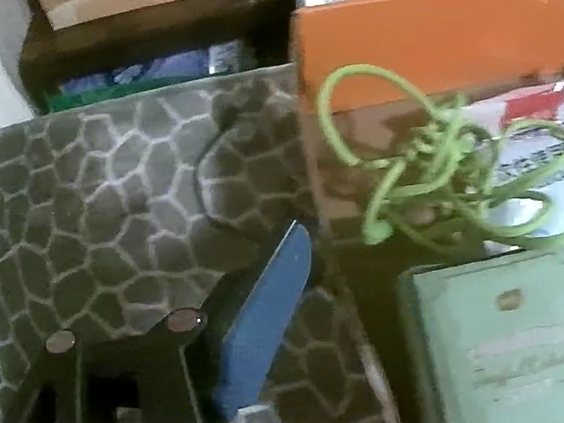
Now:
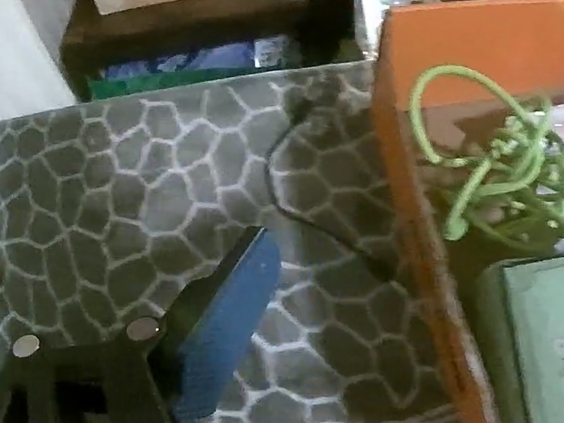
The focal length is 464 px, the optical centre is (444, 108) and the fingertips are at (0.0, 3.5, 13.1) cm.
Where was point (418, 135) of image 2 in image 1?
[330, 137]
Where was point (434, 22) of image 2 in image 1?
[344, 20]
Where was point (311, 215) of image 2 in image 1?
[239, 223]
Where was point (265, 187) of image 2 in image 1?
[194, 196]
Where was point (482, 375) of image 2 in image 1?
[385, 388]
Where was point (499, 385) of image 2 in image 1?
[413, 398]
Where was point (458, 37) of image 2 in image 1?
[372, 34]
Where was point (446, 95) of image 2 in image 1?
[371, 94]
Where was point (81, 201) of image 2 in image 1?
[26, 216]
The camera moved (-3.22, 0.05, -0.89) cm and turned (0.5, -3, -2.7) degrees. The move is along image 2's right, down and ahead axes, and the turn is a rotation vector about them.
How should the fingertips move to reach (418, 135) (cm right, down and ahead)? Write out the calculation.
Match in image 1: (330, 137)
Lens distortion: small
With the camera's turn undone = (330, 137) rotated by (-0.5, 3, 2.7) degrees = (354, 136)
Disparity in x = 354 - 418 = -64 px
Pixels from centre = 354 - 444 = -90 px
Depth = (focal length * move right - pixels from centre * move ahead) / disparity = (464 * (-3.22) - (-90) * (-0.89)) / (-64) = (-1494.08 - 80.1) / (-64) = -1574.18 / (-64) = 24.6 cm
Right of the camera = (x - centre x) * depth / focal length = (418 - 444) * 24.6 / 464 = -1.4 cm
Down from the camera = (y - centre y) * depth / focal length = (135 - 108) * 24.6 / 464 = 1.4 cm
Offset = (right, down, depth) - fingertips = (-1.4, 1.4, 24.6) - (0.0, 3.5, 13.1) = (-1.4, -2.1, 11.5) cm
Would the fingertips close on that exact spot? no
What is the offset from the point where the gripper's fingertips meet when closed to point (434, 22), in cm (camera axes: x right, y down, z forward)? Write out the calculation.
Match in image 1: (344, 20)
Lens distortion: small
With the camera's turn undone = (344, 20) rotated by (-0.5, 3, 2.7) degrees = (373, 21)
Disparity in x = 373 - 434 = -61 px
Pixels from centre = 373 - 444 = -71 px
Depth = (focal length * move right - pixels from centre * move ahead) / disparity = (464 * (-3.22) - (-71) * (-0.89)) / (-61) = (-1494.08 - 63.19) / (-61) = -1557.27 / (-61) = 25.5 cm
Right of the camera = (x - centre x) * depth / focal length = (434 - 444) * 25.5 / 464 = -0.5 cm
Down from the camera = (y - centre y) * depth / focal length = (22 - 108) * 25.5 / 464 = -4.7 cm
Offset = (right, down, depth) - fingertips = (-0.5, -4.7, 25.5) - (0.0, 3.5, 13.1) = (-0.5, -8.2, 12.4) cm
Would the fingertips close on that exact spot? no
